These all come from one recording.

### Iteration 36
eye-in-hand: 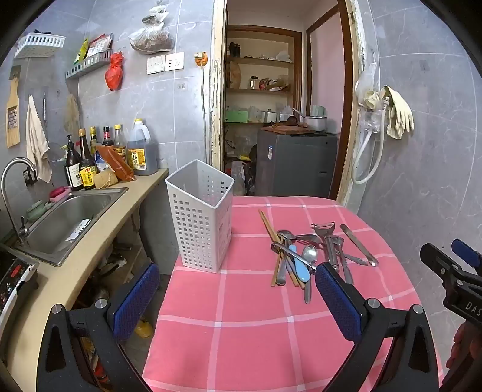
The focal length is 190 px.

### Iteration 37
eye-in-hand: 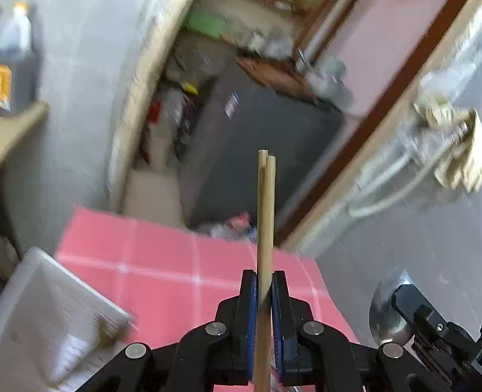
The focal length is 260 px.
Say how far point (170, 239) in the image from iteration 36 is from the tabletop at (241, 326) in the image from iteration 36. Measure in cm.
88.7 cm

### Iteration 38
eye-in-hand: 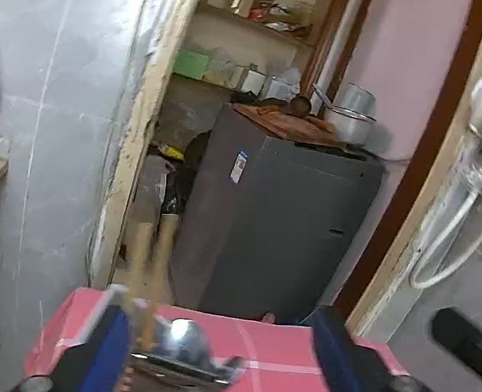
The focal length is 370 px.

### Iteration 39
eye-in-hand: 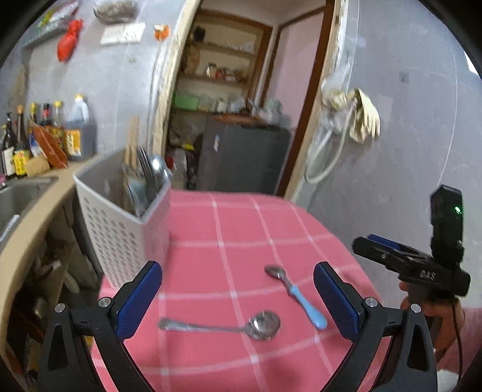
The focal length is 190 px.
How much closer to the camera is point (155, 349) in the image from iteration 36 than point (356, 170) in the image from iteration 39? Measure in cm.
55.4 cm
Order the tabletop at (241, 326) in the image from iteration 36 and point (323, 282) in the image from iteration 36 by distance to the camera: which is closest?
point (323, 282) in the image from iteration 36
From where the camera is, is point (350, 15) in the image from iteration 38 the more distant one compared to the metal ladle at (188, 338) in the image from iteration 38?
yes
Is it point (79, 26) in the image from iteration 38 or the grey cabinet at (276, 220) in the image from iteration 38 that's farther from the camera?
the grey cabinet at (276, 220) in the image from iteration 38
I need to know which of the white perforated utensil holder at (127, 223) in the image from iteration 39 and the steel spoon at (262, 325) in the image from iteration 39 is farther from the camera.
the steel spoon
